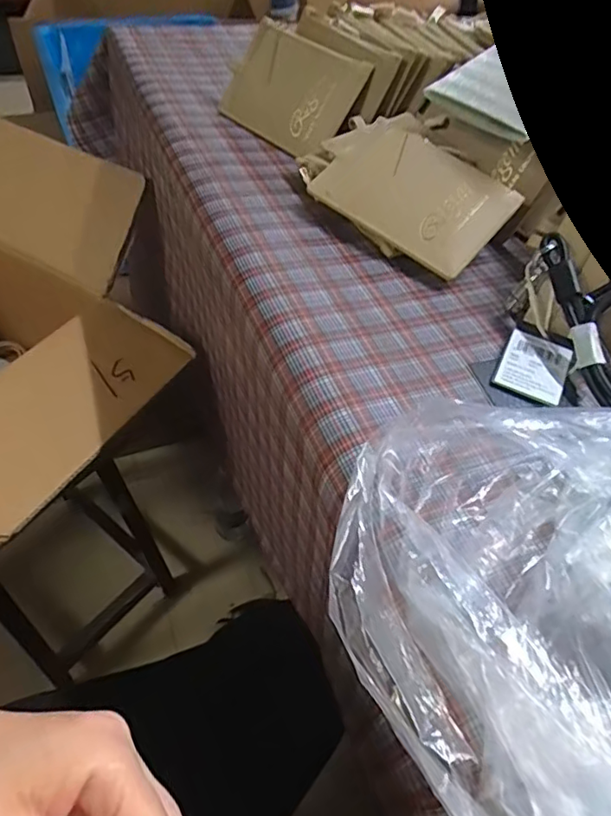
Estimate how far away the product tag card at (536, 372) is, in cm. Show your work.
Edges: (501, 354), (566, 381)
Actual size: about 3.5 cm
Size in pixels = sqrt((566 - 501)^2 + (381 - 354)^2) = 70 px
Focal length: about 550 px
Depth = focal length * actual size / size in pixels = 550 * 3.5 / 70 = 27.5 cm
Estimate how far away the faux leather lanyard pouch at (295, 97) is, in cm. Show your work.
Edges: (241, 58), (347, 116)
Actual size: about 8.9 cm
Size in pixels = sqrt((347 - 241)^2 + (116 - 58)^2) = 121 px
Depth = focal length * actual size / size in pixels = 550 * 8.9 / 121 = 40.5 cm
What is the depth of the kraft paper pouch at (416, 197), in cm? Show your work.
Edges: (325, 141), (479, 252)
Actual size: about 11.6 cm
Size in pixels = sqrt((479 - 325)^2 + (252 - 141)^2) = 190 px
Depth = focal length * actual size / size in pixels = 550 * 11.6 / 190 = 33.6 cm
